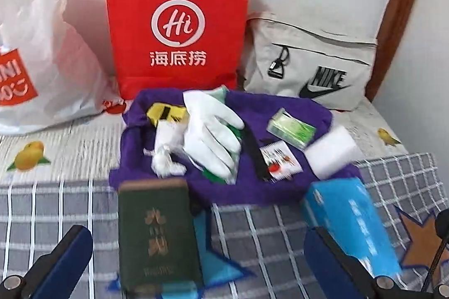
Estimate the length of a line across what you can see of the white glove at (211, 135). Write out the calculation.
True size ≈ 7.1 cm
Edges: (184, 135), (234, 135)
Size in pixels = 234 - 184 = 50 px
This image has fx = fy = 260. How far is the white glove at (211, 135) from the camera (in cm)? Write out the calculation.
Depth = focal length × true size / size in pixels = 260 × 7.1 / 50 = 36.9 cm
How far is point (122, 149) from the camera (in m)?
0.348
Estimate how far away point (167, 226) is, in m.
0.248
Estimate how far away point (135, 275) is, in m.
0.212
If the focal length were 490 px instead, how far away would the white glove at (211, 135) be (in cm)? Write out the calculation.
Depth = focal length × true size / size in pixels = 490 × 7.1 / 50 = 69.6 cm
